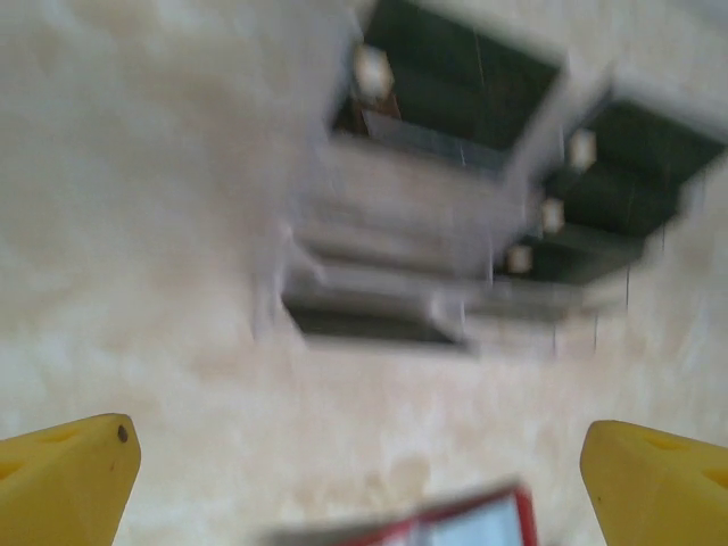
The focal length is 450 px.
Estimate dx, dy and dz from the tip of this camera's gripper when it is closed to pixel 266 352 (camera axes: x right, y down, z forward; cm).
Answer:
(-4.4, 0.2, 12.2)

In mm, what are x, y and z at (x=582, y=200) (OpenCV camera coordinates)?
(105, -35, 206)

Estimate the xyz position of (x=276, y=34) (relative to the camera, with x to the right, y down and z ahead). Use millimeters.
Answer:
(-44, -134, 247)

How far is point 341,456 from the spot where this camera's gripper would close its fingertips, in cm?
14.1

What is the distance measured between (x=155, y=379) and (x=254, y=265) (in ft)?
0.22

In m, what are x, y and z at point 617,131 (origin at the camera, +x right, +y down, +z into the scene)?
(0.111, -0.062, 0.188)

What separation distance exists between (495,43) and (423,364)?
162 millimetres

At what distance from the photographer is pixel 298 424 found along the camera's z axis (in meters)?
0.22

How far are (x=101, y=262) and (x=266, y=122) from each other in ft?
0.35

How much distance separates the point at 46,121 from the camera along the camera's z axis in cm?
19.2

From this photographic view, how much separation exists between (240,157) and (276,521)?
17.6 cm

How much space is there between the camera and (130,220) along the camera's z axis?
0.657ft

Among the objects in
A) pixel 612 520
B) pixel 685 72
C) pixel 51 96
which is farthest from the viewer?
pixel 685 72

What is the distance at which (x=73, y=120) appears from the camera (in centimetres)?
19.7

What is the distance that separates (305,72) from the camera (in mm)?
250

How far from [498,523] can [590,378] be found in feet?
0.39

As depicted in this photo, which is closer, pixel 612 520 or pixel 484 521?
pixel 612 520

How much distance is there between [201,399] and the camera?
200mm

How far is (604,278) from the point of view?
0.25m

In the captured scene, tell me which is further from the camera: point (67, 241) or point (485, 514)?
point (485, 514)

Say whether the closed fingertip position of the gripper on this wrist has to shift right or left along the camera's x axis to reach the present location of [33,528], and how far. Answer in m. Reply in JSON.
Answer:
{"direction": "left", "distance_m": 0.049}

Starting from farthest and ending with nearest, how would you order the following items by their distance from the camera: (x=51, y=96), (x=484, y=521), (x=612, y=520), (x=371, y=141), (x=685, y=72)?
(x=685, y=72) → (x=484, y=521) → (x=51, y=96) → (x=371, y=141) → (x=612, y=520)

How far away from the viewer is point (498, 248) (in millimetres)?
222

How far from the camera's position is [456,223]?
277 millimetres

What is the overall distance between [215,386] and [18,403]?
7.4 cm

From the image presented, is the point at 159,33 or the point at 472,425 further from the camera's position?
the point at 472,425

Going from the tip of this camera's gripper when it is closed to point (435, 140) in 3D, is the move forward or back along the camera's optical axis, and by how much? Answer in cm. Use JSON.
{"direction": "forward", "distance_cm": 8.5}
